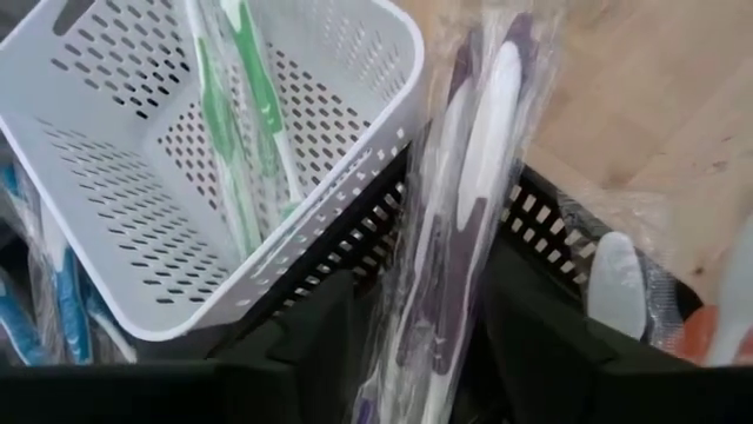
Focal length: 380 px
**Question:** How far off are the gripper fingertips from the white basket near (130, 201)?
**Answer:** Approximately 16.7 cm

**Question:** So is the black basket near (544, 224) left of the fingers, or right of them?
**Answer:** Right

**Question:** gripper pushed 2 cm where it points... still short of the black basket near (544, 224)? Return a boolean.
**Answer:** True

